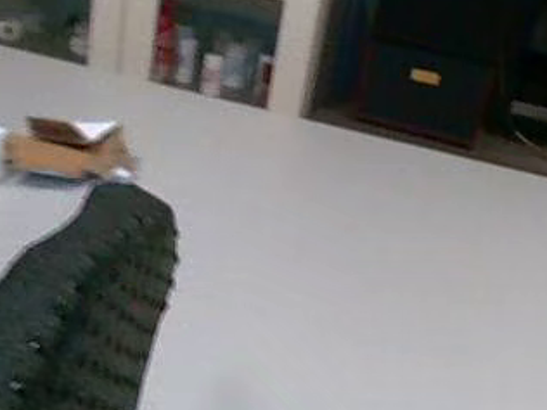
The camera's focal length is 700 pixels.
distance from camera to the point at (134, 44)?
Depth: 1278 mm.

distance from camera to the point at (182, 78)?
Depth: 1331 mm.

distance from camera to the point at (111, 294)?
Depth: 81 mm.

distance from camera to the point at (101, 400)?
Depth: 78 mm.

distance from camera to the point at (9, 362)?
Depth: 65 mm.

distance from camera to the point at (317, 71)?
Depth: 1261 mm.

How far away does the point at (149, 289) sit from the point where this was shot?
Somewhere near 93 mm.

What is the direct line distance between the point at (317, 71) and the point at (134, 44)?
Close to 332 mm.

